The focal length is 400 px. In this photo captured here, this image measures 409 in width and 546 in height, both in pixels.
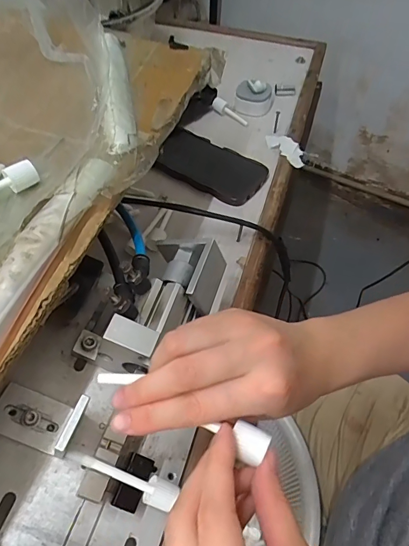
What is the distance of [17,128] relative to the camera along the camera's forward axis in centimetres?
35.4

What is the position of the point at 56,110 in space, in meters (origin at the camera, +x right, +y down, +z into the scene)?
(-0.133, -0.146, 0.365)

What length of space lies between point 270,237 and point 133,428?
30.9cm

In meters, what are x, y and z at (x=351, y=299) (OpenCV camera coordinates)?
(0.579, 0.106, 1.563)

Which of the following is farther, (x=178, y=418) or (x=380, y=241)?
(x=380, y=241)

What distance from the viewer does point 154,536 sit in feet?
0.937

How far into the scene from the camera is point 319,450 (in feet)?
1.575

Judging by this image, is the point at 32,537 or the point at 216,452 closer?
the point at 216,452

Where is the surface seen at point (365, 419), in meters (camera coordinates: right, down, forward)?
(0.192, 0.175, 0.468)

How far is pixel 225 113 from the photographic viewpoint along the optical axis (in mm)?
632

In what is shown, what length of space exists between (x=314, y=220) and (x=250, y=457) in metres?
1.552

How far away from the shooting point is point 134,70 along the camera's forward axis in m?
0.397

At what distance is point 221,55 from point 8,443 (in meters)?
0.417

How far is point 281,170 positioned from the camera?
0.543m

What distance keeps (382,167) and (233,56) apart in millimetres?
821

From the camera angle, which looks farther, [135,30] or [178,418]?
[135,30]

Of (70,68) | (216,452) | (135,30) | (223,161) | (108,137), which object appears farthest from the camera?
(135,30)

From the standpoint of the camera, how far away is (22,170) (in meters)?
0.297

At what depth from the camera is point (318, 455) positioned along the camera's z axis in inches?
18.90

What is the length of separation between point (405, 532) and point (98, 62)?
1.470 ft

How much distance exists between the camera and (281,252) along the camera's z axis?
0.483 metres

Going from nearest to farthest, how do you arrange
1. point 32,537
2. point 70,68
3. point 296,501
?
1. point 32,537
2. point 70,68
3. point 296,501

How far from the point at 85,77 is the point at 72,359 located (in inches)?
10.18
